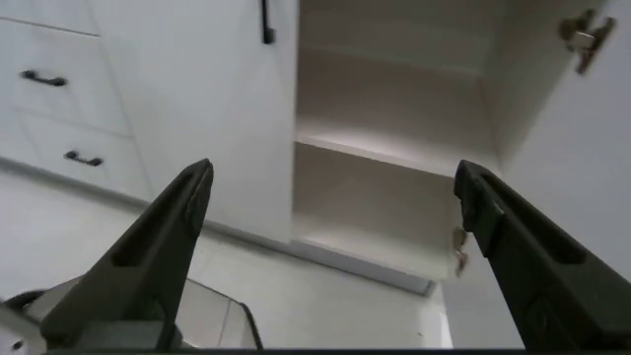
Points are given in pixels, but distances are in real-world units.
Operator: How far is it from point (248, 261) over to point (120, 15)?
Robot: Estimated: 610 millimeters.
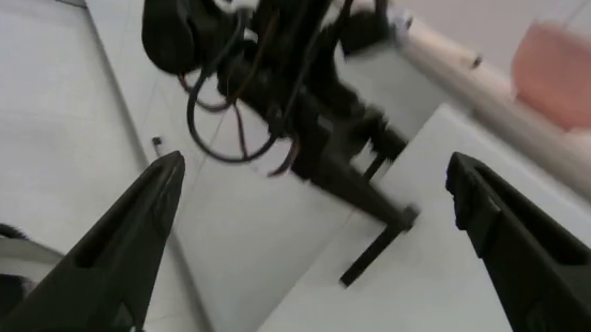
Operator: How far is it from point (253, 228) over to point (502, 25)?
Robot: Estimated: 801 millimeters.
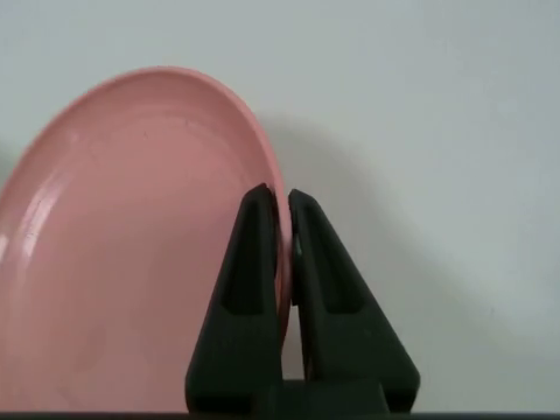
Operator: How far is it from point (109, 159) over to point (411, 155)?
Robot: Estimated: 139 millimeters.
